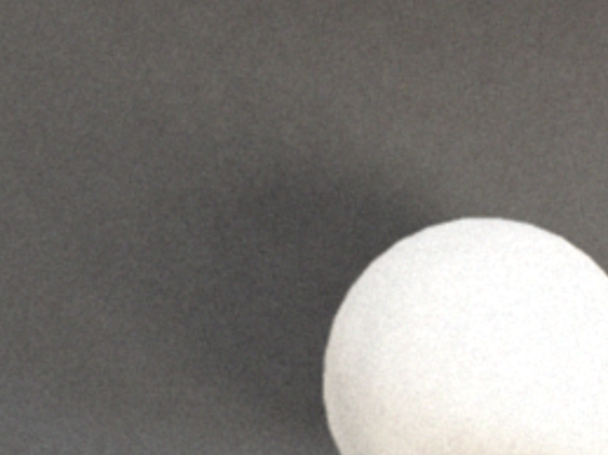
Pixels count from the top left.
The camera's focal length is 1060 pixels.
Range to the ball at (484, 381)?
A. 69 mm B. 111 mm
B
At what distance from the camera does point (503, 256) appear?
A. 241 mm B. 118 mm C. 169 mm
B
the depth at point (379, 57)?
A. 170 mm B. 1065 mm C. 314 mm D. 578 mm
A
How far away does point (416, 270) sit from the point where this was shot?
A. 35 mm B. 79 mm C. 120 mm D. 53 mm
C
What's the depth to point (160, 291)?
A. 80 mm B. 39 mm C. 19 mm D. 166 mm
D
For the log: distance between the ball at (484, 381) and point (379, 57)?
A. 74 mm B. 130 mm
A
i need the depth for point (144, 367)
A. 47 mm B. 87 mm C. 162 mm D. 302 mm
C
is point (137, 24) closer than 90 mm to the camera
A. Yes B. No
B
